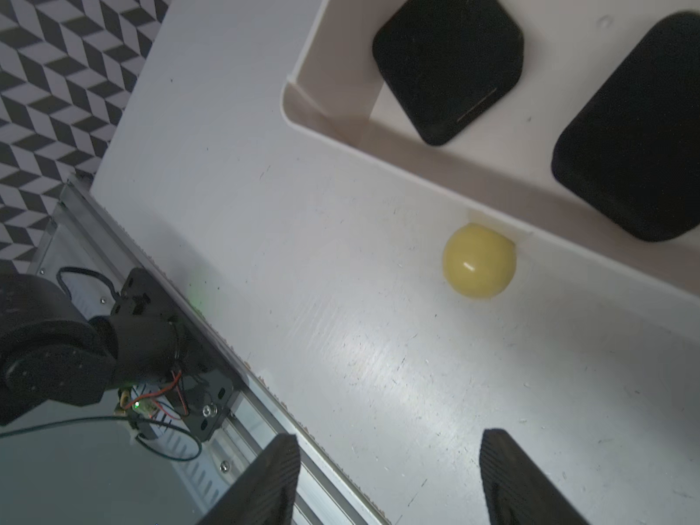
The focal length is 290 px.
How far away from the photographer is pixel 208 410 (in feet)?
0.92

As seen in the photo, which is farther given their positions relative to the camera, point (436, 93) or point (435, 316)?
point (435, 316)

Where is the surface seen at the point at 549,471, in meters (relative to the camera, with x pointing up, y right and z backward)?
(-0.125, 0.128, -0.174)

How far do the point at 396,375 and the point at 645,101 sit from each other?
0.22m

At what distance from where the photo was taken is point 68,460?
0.37 meters

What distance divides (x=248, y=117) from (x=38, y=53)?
0.946 feet

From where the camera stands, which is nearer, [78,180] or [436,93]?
[436,93]

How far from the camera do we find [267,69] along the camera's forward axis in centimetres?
31.6

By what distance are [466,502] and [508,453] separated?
0.16 meters

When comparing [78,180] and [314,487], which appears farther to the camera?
[78,180]

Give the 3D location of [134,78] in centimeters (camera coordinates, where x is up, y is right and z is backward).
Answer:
(24.3, -30.4, -45.1)

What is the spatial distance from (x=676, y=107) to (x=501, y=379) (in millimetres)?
173

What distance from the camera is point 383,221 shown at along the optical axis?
0.795 feet

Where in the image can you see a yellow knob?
(479, 262)

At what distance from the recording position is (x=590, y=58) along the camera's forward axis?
0.18 m

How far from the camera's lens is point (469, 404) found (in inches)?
7.82

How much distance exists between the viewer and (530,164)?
0.19 m

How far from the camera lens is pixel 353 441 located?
23.0cm
